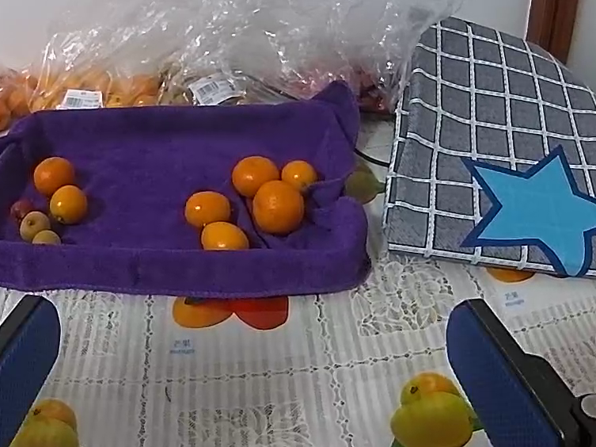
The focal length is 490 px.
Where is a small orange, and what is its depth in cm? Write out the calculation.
Location: (276, 203)
Endpoints: (272, 234), (283, 182)
Apparent size = √((283 − 272)² + (234 − 182)²) = 53 px
Physical size ≈ 4.2 cm
Depth = focal length × physical size ÷ apparent size = 490 × 4.2 ÷ 53 = 38.8 cm
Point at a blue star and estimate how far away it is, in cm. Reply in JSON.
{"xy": [540, 207], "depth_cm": 37.0}
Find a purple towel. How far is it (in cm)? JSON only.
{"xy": [140, 164], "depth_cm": 47.9}
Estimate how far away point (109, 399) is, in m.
0.28
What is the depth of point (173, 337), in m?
0.32
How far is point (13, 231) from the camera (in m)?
0.41
